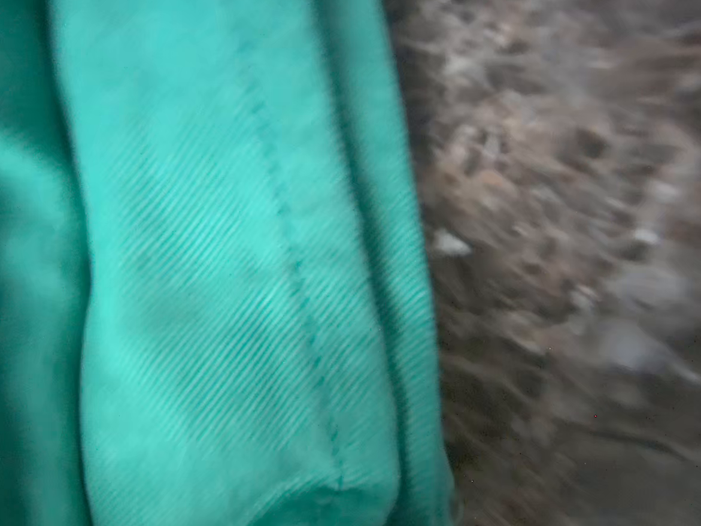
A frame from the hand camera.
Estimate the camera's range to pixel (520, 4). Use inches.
3.6 inches

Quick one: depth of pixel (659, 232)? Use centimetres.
8.7 centimetres

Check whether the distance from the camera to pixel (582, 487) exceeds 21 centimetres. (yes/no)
no

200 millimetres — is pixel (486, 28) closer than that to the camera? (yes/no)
yes

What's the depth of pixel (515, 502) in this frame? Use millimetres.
92 millimetres

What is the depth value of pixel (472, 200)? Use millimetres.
93 millimetres

